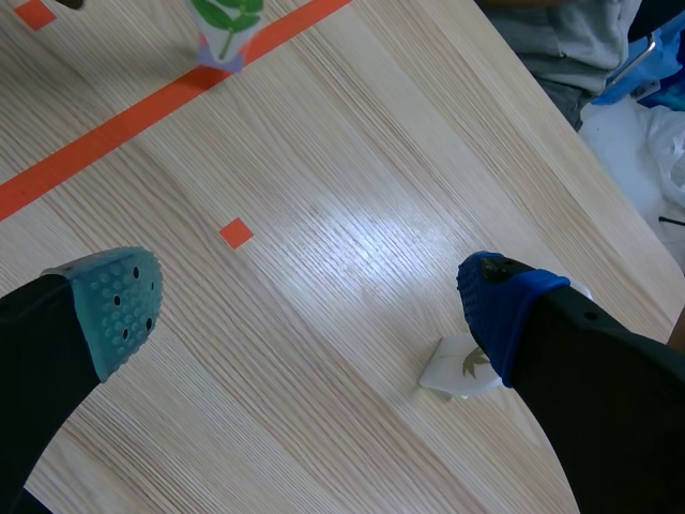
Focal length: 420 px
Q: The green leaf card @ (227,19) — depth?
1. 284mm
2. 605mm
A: 1. 284mm
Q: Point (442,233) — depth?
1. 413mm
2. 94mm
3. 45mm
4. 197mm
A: 1. 413mm
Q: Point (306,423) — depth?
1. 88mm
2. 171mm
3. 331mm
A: 3. 331mm
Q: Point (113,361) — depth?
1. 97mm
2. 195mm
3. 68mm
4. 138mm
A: 1. 97mm
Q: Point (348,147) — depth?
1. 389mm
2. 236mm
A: 1. 389mm
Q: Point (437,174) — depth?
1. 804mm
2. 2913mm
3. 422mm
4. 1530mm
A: 3. 422mm
